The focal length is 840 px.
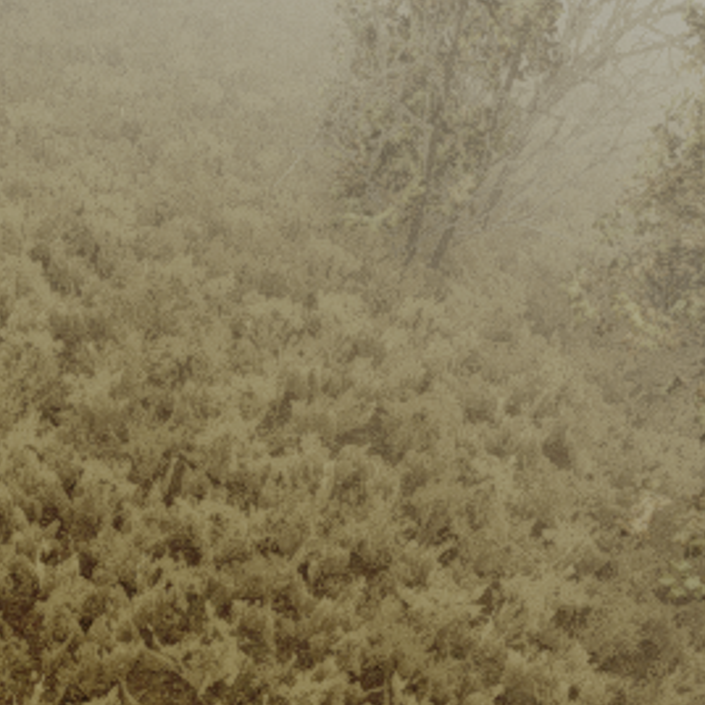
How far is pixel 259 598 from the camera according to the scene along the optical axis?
6025mm

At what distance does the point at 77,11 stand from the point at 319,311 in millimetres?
9828

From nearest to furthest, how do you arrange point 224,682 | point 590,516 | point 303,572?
point 224,682 < point 303,572 < point 590,516

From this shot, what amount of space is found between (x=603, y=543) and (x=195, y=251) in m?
5.19

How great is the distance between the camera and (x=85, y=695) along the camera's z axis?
5.03 meters

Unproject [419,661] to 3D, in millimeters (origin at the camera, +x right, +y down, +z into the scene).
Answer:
(405, 1996, 5423)

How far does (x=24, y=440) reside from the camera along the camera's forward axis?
19.0 feet

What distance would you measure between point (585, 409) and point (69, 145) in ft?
22.4

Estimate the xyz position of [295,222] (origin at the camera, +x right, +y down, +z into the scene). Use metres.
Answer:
(-0.75, -1.58, 10.39)

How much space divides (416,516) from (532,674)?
1.61 m

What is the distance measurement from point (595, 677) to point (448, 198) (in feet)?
18.4

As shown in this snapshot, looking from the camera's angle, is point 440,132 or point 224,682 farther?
point 440,132

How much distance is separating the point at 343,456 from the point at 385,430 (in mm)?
825

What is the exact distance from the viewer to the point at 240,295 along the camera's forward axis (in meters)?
9.03

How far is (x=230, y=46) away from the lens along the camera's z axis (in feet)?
49.1

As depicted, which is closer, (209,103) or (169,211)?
(169,211)

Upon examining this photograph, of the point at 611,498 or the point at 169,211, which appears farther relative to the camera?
the point at 169,211

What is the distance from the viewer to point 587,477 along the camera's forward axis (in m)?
8.08

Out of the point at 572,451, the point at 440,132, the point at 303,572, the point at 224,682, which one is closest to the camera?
the point at 224,682

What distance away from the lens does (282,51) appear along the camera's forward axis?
15546 millimetres

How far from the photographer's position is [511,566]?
6.61 meters

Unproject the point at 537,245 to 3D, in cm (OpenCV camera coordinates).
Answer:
(233, -136, 1142)

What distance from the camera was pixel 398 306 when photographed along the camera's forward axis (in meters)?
9.55
